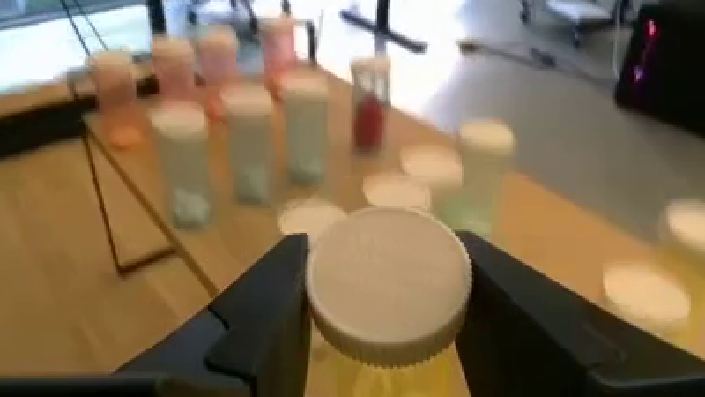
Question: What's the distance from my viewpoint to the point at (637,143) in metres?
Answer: 2.39 m

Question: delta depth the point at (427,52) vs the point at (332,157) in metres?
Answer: 2.78 m

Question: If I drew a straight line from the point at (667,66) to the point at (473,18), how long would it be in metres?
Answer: 1.46 m

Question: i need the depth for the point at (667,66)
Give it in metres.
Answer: 2.45 m

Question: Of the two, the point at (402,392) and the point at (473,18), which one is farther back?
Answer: The point at (473,18)

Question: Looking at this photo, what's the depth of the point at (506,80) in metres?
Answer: 2.86 m

